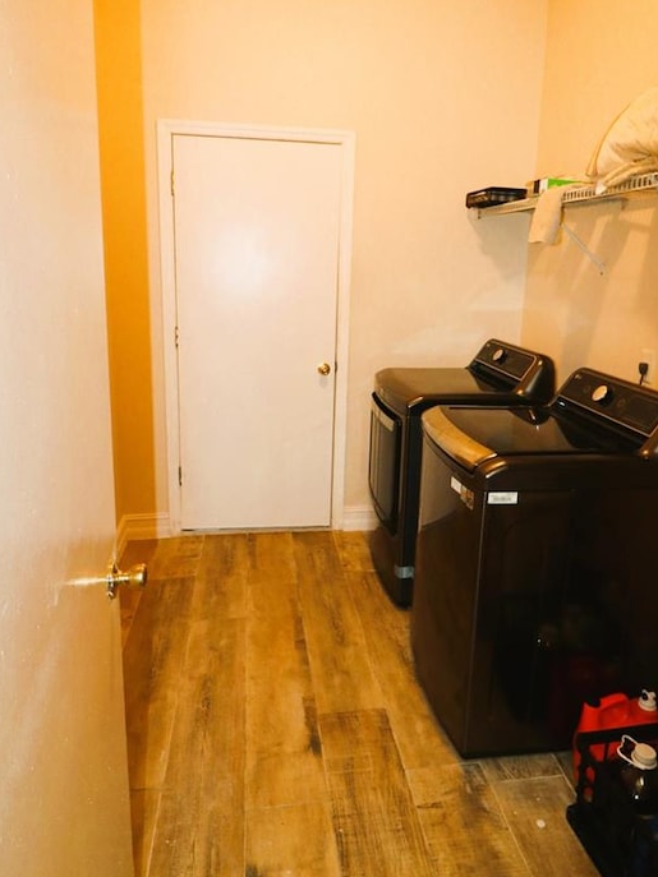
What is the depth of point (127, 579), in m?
0.990
